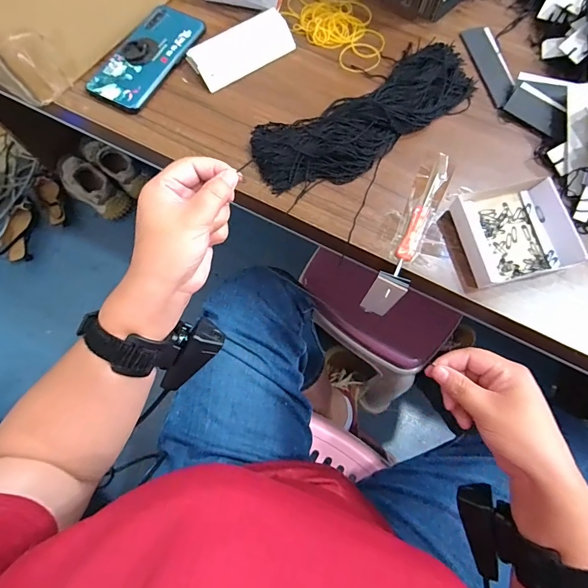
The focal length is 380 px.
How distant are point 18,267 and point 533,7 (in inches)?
55.00

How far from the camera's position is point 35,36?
0.388m

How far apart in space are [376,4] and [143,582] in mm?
635

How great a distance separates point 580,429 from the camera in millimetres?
1082

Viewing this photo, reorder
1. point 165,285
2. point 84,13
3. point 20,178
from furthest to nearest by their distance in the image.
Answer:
point 20,178
point 84,13
point 165,285

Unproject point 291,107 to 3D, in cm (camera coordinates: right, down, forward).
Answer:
(-0.2, -22.9, 45.0)

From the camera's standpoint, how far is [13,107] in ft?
3.561

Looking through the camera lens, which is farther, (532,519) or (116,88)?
(116,88)

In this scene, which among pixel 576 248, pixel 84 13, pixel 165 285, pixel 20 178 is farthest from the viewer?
pixel 20 178

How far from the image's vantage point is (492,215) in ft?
1.324

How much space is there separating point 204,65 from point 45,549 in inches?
18.23

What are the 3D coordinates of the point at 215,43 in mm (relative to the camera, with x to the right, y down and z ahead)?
(-96, -306, 445)

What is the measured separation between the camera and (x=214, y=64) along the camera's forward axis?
1.457ft

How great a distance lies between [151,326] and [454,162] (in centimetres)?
36.3

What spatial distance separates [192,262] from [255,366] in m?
0.260

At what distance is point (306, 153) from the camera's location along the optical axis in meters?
0.404

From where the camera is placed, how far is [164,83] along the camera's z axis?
1.497 ft

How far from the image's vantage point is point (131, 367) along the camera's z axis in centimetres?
32.1

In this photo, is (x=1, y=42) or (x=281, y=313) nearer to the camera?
(x=1, y=42)

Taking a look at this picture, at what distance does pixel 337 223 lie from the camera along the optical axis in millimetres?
408

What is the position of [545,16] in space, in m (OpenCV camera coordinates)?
(0.332, -0.365, 0.456)

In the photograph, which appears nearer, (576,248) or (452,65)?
(576,248)

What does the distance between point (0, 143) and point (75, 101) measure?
1029 millimetres
